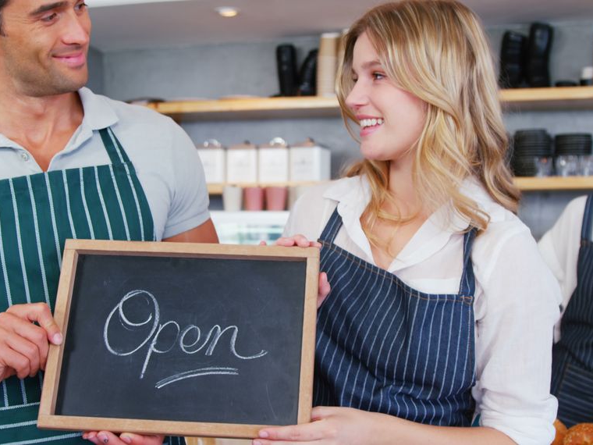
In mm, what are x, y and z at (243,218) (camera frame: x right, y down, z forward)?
(-271, -22, 3828)

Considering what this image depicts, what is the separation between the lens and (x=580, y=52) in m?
3.79

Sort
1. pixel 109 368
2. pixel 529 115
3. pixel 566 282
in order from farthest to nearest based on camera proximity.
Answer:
pixel 529 115 → pixel 566 282 → pixel 109 368

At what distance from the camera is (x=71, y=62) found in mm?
1328

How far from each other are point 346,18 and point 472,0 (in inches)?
26.0

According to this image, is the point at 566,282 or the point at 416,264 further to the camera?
the point at 566,282

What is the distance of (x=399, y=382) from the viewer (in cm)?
126

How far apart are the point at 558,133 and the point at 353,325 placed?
113 inches

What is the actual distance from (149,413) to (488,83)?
843 millimetres

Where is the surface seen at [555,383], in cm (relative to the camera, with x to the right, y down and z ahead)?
(77, 48, 217)

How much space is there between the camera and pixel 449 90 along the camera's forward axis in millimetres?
1321

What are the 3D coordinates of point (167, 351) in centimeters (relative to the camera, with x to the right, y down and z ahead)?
(-20, 20, 114)

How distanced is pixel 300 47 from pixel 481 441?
10.7 ft

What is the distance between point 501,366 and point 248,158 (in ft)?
9.06

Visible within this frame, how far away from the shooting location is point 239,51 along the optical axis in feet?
14.2

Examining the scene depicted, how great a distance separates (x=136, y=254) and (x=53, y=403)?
253 millimetres

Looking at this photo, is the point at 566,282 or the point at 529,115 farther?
the point at 529,115

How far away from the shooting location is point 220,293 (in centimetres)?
117

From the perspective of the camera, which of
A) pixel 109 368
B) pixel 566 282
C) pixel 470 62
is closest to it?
pixel 109 368

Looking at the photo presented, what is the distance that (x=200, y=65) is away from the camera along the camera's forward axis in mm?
4399

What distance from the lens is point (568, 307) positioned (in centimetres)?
224

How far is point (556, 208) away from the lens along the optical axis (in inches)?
151

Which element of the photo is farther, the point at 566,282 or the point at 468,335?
the point at 566,282
